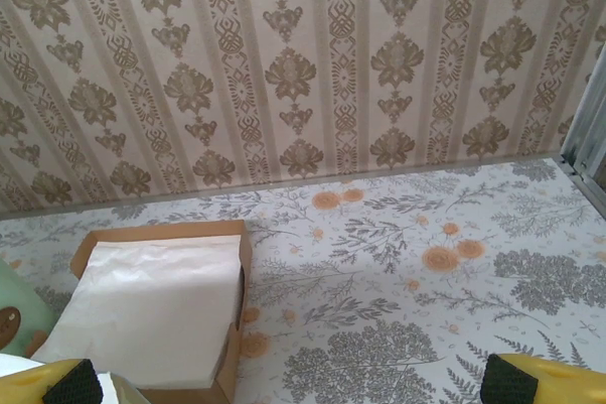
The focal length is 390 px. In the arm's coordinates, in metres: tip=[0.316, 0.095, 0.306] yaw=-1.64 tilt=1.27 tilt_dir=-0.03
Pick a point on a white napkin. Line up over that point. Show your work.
White napkin: pixel (150, 311)
Going straight down, the gripper lands: below the image
Gap right in the image ~ -0.185 m
Gap up in the image ~ 0.207 m
Image right, in the arm's axes = (cos(yaw), sin(yaw)) = (cos(-1.64), sin(-1.64)) = (-0.069, -0.998)
Image up, in the arm's axes = (-sin(yaw), cos(yaw)) = (0.998, -0.069)
Move = gap right * image right + gap up * image up = -0.185 * (-0.069, -0.998) + 0.207 * (0.998, -0.069) = (0.219, 0.170) m
New position = tip + move = (0.316, 0.095) + (0.219, 0.170) = (0.535, 0.265) m
Length of the move = sqrt(0.219**2 + 0.170**2) = 0.277 m
Lined up before the move (within 0.02 m)? 0.277 >= 0.02, so no
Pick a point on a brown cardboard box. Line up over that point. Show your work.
Brown cardboard box: pixel (219, 394)
Going straight down, the gripper lands: below the image
Gap right in the image ~ -0.102 m
Gap up in the image ~ 0.118 m
Image right, in the arm's axes = (cos(yaw), sin(yaw)) = (cos(-1.64), sin(-1.64)) = (-0.069, -0.998)
Image up, in the arm's axes = (-sin(yaw), cos(yaw)) = (0.998, -0.069)
Move = gap right * image right + gap up * image up = -0.102 * (-0.069, -0.998) + 0.118 * (0.998, -0.069) = (0.125, 0.094) m
New position = tip + move = (0.316, 0.095) + (0.125, 0.094) = (0.441, 0.189) m
Length of the move = sqrt(0.125**2 + 0.094**2) = 0.156 m
Lined up before the move (within 0.02 m)? 0.156 >= 0.02, so no
